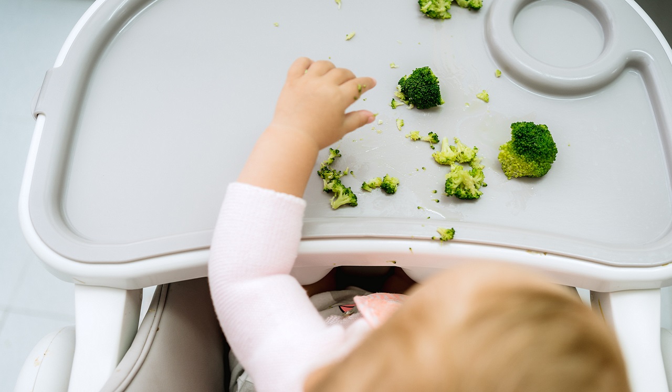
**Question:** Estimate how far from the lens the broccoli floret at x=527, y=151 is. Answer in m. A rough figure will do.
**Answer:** About 0.42 m.

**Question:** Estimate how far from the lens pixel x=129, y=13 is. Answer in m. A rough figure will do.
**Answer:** About 0.48 m.

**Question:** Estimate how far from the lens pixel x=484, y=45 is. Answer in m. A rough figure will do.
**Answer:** About 0.48 m.

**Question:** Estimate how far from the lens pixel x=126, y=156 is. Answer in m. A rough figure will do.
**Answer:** About 0.44 m.

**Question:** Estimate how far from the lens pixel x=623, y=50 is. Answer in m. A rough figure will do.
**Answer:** About 0.47 m.

